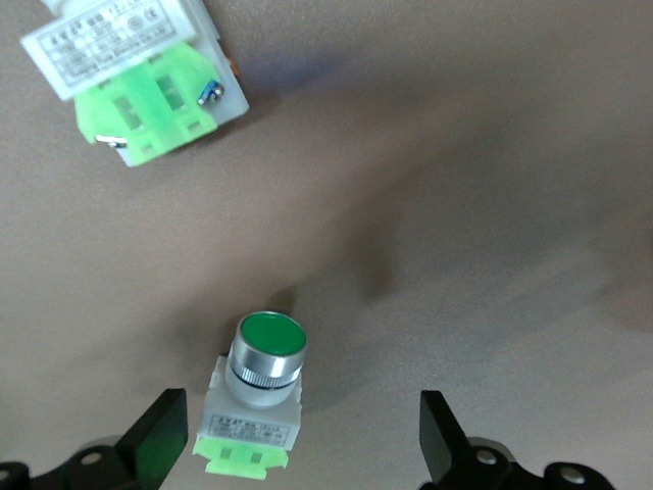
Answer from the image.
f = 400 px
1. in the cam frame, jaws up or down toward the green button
Up
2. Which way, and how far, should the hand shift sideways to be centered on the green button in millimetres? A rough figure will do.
Left: 9 mm
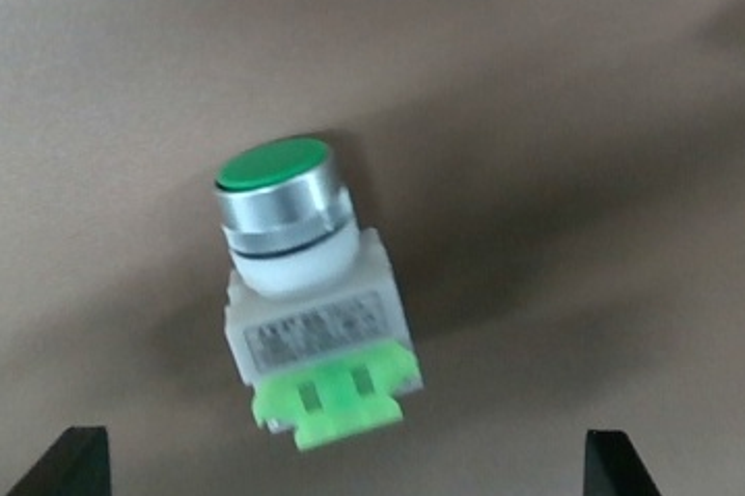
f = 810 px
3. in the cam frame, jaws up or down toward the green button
Up
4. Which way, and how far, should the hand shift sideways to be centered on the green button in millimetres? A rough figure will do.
Left: 17 mm
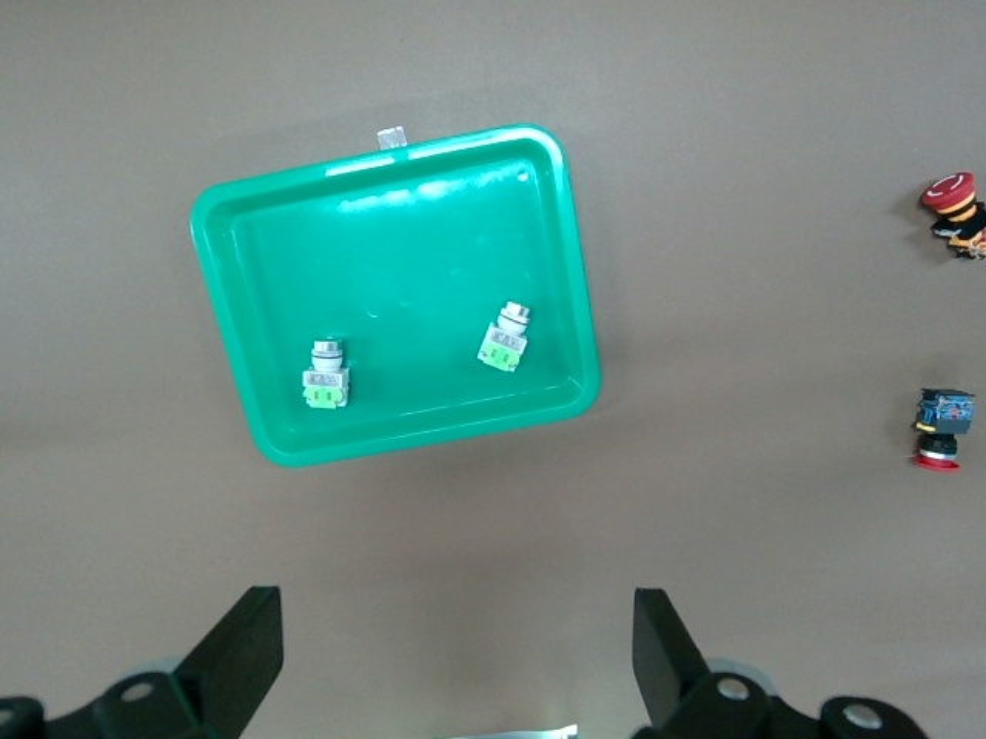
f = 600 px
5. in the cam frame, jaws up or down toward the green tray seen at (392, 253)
Up
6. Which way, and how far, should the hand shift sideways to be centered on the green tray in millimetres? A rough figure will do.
Left: 88 mm
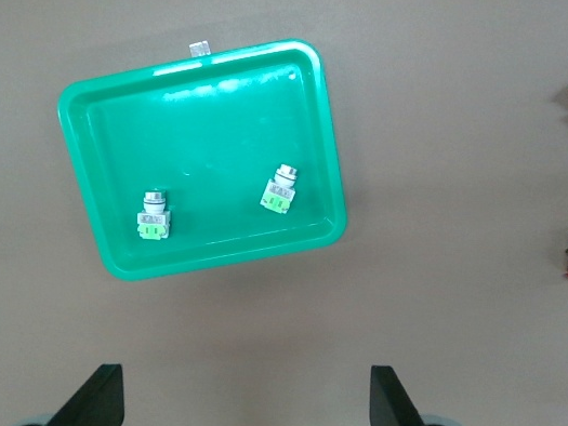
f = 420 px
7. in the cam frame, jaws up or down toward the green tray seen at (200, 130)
Up
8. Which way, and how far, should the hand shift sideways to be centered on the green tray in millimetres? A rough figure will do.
Left: 88 mm
